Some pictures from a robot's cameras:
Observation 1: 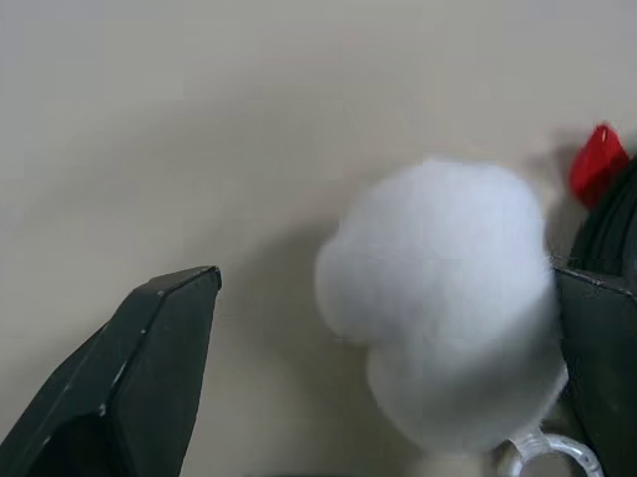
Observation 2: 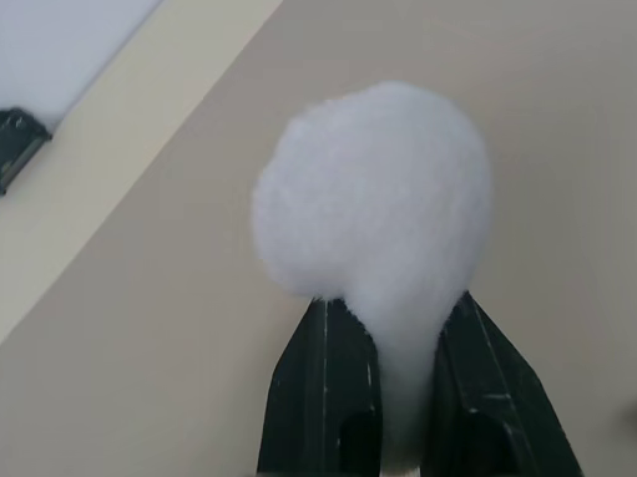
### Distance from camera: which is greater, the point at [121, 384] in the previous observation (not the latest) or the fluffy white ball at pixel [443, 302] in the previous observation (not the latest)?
the fluffy white ball at pixel [443, 302] in the previous observation (not the latest)

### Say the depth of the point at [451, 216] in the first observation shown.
8.9 centimeters

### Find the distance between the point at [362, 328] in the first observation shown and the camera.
9.5 centimeters

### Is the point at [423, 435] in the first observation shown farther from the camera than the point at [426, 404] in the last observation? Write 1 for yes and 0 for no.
1

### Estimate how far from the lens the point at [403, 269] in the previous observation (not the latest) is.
9.0 centimeters

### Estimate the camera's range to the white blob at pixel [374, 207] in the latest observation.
6.8 centimeters

